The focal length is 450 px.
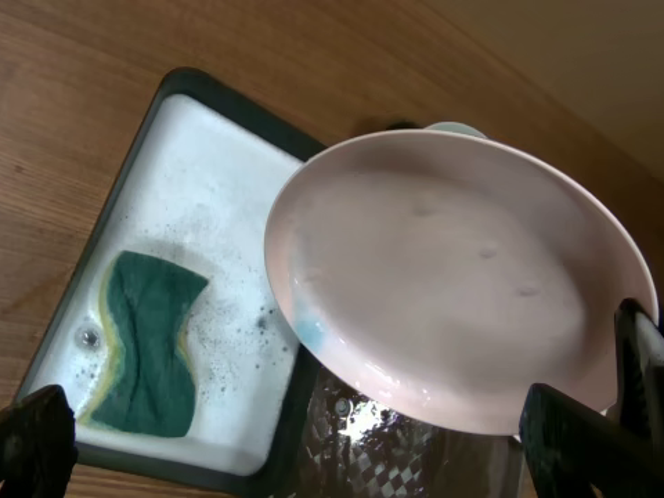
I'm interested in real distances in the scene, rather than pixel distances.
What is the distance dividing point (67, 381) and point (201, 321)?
0.313 ft

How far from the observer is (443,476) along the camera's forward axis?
0.442m

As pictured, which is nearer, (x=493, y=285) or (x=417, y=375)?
(x=493, y=285)

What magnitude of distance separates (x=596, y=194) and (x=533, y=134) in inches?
6.11

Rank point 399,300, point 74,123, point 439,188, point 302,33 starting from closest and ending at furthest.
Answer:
point 439,188 < point 399,300 < point 74,123 < point 302,33

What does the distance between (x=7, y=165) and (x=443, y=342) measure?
0.972ft

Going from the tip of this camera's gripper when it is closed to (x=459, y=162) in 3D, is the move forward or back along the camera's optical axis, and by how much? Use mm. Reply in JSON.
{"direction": "forward", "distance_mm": 89}

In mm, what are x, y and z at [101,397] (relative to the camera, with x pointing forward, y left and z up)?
(282, 151, -97)

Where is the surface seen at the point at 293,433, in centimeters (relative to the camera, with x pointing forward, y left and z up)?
(35.6, 3.1, -14.8)

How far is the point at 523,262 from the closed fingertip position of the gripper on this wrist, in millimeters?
148

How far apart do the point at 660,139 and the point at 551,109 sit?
0.198 m

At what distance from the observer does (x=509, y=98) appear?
600 millimetres

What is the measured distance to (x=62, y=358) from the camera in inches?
10.92

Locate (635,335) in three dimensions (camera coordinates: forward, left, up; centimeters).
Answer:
(17.2, -11.1, -3.2)

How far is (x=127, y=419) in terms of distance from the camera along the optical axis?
0.282 m

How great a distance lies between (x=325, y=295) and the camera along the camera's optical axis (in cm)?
27.4

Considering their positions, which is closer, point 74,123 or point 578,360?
point 578,360

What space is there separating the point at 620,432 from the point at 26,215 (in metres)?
0.326

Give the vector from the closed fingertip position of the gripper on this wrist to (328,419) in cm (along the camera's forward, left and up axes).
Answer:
(28.5, -0.5, -11.0)

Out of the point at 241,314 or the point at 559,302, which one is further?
the point at 241,314

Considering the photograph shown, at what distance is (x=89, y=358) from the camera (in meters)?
0.286

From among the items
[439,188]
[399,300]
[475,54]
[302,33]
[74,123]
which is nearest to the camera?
[439,188]

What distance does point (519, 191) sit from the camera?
7.19 inches

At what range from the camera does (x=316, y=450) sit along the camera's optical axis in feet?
1.211

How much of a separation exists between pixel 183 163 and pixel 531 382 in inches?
10.78

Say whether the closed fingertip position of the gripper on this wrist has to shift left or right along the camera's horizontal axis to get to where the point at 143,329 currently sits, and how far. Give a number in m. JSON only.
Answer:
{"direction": "left", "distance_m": 0.116}

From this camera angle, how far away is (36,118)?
0.959 ft
